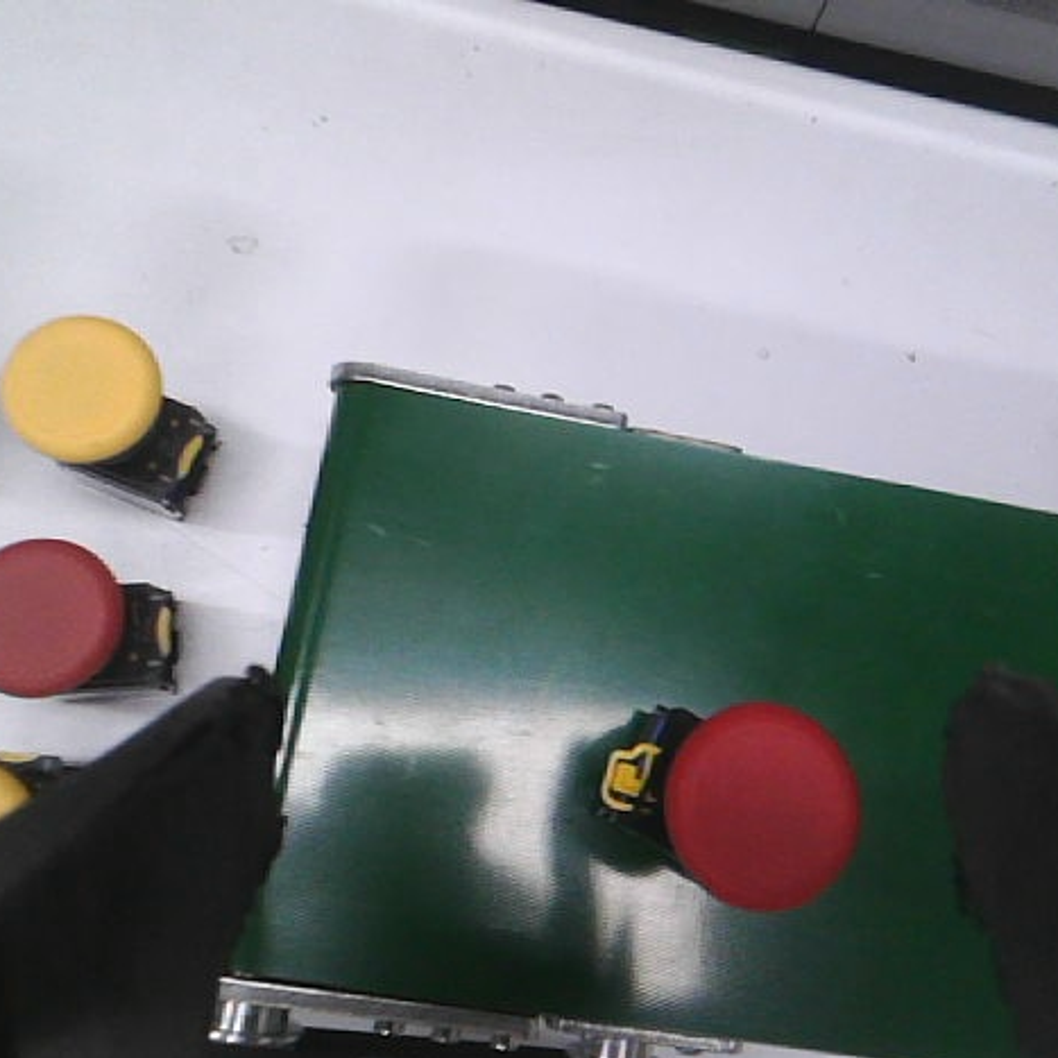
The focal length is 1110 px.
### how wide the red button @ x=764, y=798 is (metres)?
Roughly 0.035 m

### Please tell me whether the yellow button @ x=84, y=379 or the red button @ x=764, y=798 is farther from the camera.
The yellow button

